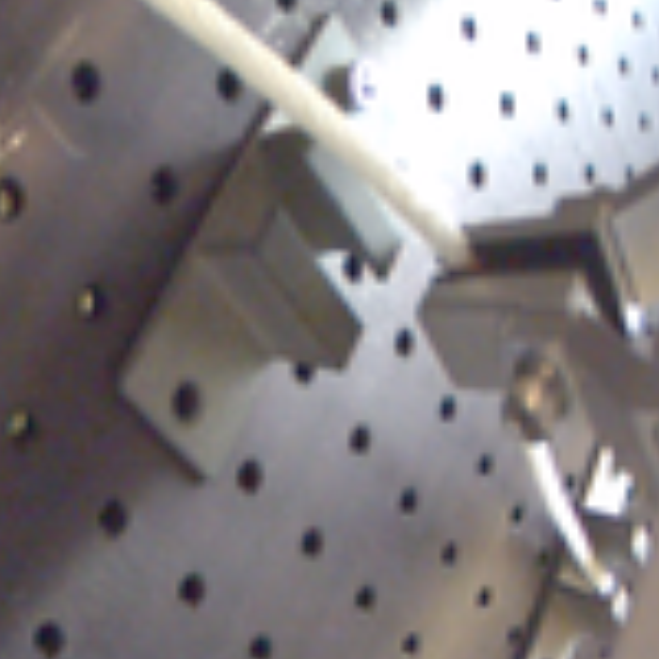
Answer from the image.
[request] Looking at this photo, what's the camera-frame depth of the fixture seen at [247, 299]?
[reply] 14.6 cm
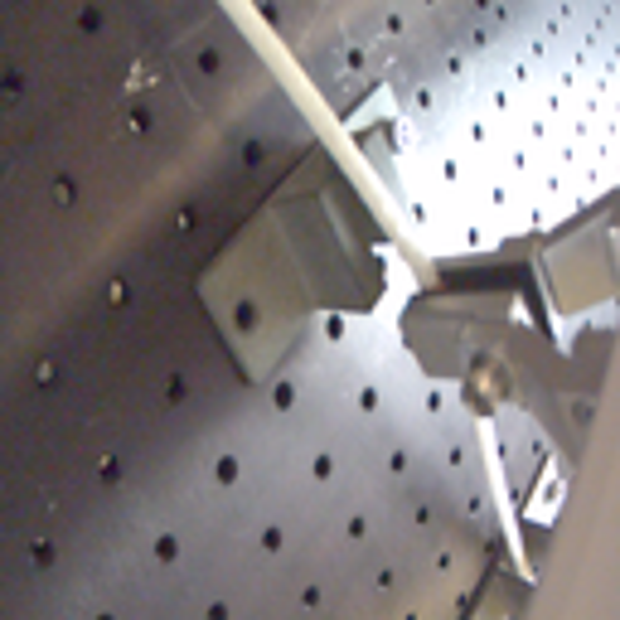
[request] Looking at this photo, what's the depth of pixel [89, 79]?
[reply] 11.5 cm
